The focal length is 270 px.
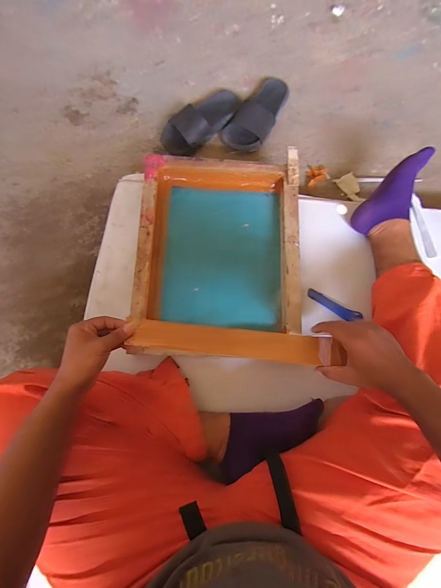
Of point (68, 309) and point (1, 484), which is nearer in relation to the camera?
point (1, 484)

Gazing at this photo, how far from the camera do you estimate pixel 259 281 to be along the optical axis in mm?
655

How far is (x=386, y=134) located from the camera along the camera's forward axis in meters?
0.83

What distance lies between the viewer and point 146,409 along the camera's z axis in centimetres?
50.1

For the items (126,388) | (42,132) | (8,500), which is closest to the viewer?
(8,500)

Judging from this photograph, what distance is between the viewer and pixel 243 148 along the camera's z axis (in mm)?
784

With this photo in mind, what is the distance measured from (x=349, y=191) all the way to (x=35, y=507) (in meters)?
0.92

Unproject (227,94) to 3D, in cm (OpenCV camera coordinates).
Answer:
(1.8, -54.1, 74.2)

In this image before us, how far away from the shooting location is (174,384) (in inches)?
21.75

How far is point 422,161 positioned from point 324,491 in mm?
702

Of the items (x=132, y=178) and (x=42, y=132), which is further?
(x=42, y=132)

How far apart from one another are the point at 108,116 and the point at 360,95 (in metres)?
0.77

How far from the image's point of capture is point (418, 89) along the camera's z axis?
850mm

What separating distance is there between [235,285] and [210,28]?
838mm

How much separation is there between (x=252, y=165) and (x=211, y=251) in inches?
9.07

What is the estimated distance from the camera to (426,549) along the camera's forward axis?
0.39 m

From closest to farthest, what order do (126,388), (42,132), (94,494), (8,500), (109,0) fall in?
(8,500) < (94,494) < (126,388) < (42,132) < (109,0)

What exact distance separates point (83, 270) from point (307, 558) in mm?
697

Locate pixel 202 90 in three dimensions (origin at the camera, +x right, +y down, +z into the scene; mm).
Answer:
(-54, -617, 830)

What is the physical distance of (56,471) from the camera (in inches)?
14.08

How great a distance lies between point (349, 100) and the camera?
0.84m

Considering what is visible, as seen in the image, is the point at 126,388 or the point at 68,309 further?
the point at 68,309

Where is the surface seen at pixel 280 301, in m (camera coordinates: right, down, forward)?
(0.141, 0.017, 0.642)
